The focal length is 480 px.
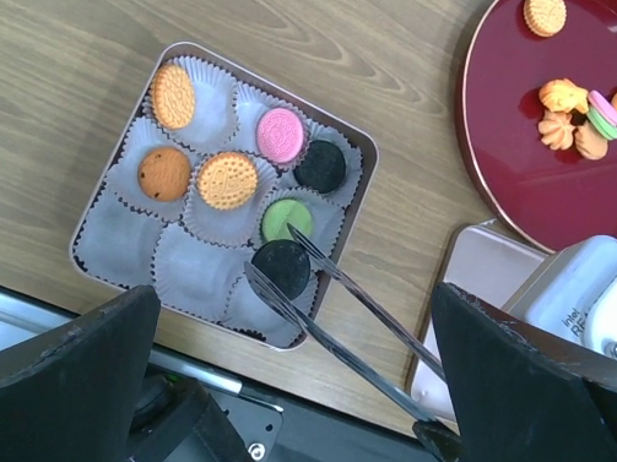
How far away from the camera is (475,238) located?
1.543ft

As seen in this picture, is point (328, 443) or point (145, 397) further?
point (328, 443)

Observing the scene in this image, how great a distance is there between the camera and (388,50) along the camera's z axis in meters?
0.454

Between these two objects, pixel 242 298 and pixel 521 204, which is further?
pixel 521 204

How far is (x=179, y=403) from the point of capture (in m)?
0.265

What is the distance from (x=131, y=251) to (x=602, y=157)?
0.492 meters

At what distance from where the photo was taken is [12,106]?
1.170 feet

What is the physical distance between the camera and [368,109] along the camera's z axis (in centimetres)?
44.5

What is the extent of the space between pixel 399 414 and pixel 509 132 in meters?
0.298

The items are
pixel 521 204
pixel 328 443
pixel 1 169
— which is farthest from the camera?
pixel 521 204

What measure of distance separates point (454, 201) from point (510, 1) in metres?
0.218

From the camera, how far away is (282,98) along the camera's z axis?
385 millimetres

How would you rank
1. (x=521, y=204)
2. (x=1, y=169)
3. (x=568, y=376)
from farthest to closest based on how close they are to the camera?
(x=521, y=204) > (x=1, y=169) > (x=568, y=376)

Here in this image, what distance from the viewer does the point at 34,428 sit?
79 millimetres

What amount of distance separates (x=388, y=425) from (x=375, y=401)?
27 mm

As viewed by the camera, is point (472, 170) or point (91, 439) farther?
point (472, 170)

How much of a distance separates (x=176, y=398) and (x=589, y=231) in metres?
0.456

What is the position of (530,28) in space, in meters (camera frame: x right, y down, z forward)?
(0.229, -0.209, 0.498)

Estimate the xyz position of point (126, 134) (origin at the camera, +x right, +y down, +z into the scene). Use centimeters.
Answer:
(-13.3, -7.1, 35.0)

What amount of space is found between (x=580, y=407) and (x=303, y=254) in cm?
28.0

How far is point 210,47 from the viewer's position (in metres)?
0.403

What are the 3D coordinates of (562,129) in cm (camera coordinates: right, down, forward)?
(26.0, -10.4, 49.4)

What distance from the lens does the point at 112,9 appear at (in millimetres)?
381
